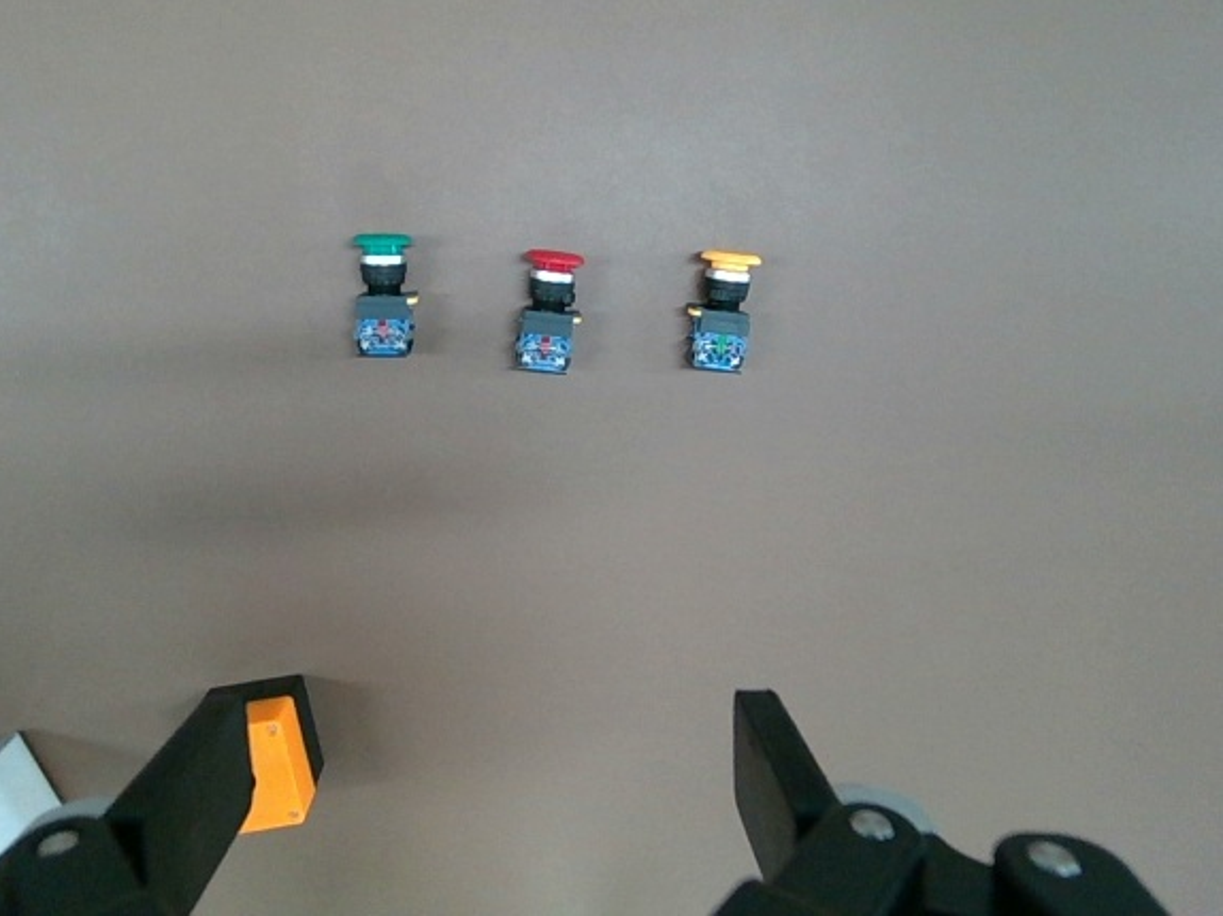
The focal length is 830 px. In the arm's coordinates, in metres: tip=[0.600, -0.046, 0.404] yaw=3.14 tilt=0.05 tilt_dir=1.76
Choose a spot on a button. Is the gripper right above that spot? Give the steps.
Button: pixel (382, 295)
Where the gripper would land: (518, 397)
Offset right in the image ≈ -0.085 m
Offset up in the image ≈ 0.072 m
Image right, in the arm's axes = (cos(yaw), sin(yaw)) = (cos(3.14), sin(3.14)) = (-1.000, 0.002)
Image up, in the arm's axes = (-sin(yaw), cos(yaw)) = (-0.002, -1.000)
Move = offset right × image right + offset up × image up = -0.085 × (-1.000, 0.002) + 0.072 × (-0.002, -1.000) = (0.085, -0.072) m
Goal = tip + move = (0.600, -0.046) + (0.085, -0.072) = (0.685, -0.118) m
Distance to move = √(0.085² + (-0.072)²) = 0.111 m
Lined up (within 0.02 m)? 0.111 ≥ 0.02, so no
